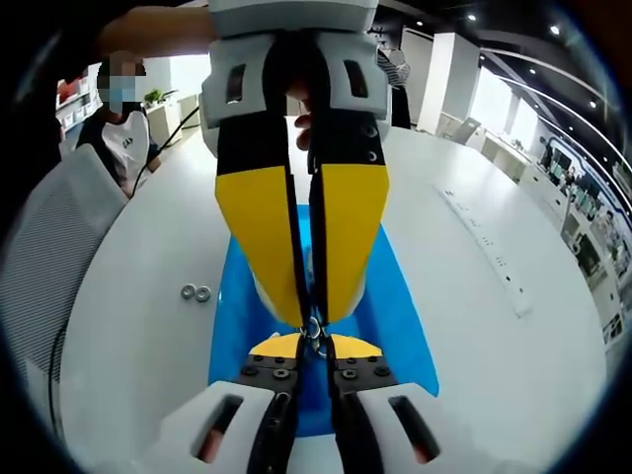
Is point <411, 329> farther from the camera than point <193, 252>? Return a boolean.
false

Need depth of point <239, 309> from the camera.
13.2 centimetres

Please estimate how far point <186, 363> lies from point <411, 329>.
16.7 centimetres

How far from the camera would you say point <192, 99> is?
264.0 centimetres

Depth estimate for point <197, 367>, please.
11.9 centimetres

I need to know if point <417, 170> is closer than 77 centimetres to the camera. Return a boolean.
true

